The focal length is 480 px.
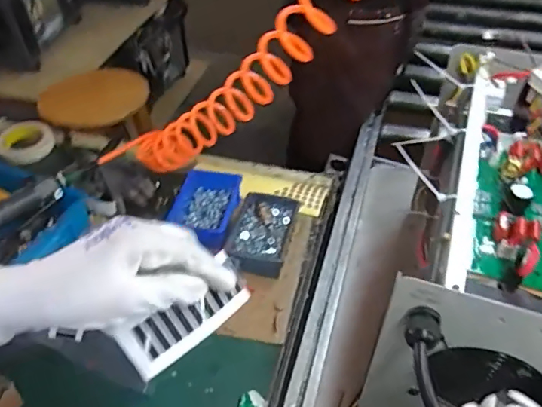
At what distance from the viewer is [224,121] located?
2.396ft

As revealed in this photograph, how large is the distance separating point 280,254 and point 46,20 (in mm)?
1520

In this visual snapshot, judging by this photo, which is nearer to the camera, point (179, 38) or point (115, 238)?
point (115, 238)

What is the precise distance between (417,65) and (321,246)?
2.259 feet

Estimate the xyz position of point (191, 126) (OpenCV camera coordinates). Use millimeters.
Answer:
(-129, -123, 787)

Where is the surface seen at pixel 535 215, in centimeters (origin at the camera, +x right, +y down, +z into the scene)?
(27.9, 1.4, 51.3)

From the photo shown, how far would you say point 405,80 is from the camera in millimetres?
1261

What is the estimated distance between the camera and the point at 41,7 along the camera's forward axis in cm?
178.3

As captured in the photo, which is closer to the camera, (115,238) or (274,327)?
(115,238)

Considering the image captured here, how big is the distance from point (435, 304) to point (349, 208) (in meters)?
0.530

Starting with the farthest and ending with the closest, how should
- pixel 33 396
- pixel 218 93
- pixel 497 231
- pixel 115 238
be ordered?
pixel 218 93, pixel 33 396, pixel 497 231, pixel 115 238

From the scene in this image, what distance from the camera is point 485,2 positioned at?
69.45 inches

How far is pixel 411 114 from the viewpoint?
1.174 metres

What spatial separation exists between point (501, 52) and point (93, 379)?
708mm

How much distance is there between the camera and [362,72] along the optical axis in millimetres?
1110

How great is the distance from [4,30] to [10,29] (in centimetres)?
2.5

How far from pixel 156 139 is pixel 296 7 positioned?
34.0 cm

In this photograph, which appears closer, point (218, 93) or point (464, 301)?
point (464, 301)

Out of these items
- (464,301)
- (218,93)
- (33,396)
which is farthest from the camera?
(218,93)

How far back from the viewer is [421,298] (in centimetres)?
39.9

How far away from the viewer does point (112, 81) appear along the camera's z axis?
1420 millimetres

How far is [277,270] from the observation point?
0.759 meters

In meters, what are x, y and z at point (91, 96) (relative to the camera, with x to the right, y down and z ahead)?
(-0.521, -0.306, 1.415)
